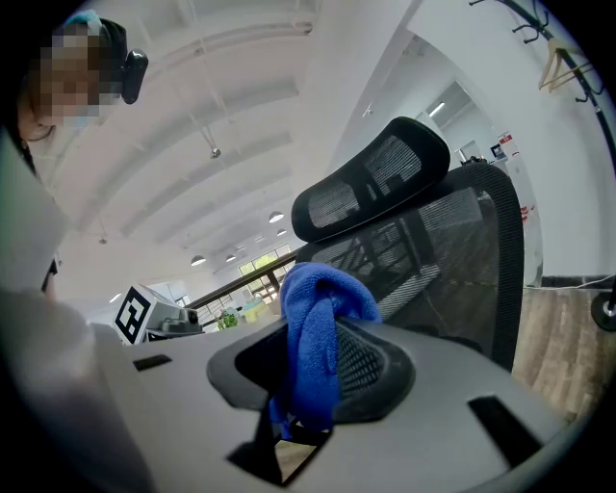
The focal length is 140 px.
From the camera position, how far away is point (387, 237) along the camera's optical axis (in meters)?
0.286

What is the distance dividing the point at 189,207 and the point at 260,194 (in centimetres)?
235.9

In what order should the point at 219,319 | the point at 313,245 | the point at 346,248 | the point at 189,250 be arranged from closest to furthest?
the point at 346,248, the point at 313,245, the point at 219,319, the point at 189,250

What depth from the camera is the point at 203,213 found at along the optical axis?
402.1cm

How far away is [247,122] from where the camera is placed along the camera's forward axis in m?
2.296

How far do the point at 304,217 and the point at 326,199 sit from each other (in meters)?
0.071

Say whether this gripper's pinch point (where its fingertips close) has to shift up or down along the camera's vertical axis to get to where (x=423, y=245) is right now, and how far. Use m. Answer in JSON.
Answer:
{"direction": "up", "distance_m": 0.053}

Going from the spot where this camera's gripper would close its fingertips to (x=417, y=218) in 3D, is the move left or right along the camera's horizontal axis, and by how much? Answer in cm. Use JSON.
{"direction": "right", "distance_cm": 21.1}

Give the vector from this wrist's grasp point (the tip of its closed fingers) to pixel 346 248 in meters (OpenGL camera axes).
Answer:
(0.093, 0.044, -0.243)

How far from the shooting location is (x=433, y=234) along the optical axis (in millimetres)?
227

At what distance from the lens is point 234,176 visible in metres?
3.539

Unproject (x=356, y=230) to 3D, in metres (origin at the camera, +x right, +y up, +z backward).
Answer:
(0.103, 0.033, -0.326)

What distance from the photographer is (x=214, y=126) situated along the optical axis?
77.17 inches

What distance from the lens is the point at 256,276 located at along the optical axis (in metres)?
1.156

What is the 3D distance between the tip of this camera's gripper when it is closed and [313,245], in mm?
308

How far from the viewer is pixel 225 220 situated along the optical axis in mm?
5036

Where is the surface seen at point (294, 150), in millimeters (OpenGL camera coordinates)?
(-514, 2736, -3771)

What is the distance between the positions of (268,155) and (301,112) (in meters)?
1.584

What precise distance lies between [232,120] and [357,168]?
10.575 feet

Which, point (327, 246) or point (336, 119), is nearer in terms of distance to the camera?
point (327, 246)

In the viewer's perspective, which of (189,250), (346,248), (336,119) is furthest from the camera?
(189,250)

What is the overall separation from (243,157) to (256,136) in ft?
2.172

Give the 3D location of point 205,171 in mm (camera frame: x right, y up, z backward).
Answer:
(-2593, 1788, -2869)

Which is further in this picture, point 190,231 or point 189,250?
point 189,250

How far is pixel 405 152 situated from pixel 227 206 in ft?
17.538

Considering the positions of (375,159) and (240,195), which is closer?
(375,159)

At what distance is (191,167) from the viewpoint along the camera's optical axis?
2.493 m
